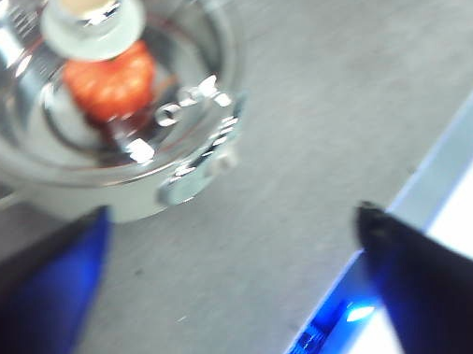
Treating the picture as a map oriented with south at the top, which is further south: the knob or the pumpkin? the knob
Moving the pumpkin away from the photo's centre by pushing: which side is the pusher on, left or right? right
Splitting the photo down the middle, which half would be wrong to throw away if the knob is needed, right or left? left
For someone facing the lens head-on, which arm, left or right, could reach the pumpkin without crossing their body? right
